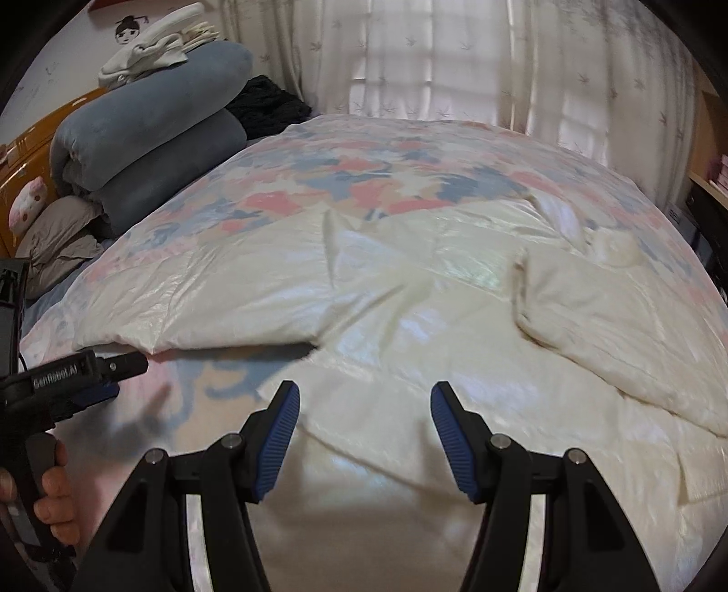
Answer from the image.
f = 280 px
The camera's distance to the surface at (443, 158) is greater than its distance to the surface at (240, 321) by 14 inches.
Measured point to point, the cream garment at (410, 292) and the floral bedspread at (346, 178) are 15 inches apart.
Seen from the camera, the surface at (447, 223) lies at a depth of 12 inches.
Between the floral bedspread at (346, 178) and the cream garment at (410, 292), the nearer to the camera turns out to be the cream garment.
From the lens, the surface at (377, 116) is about 44 inches away.
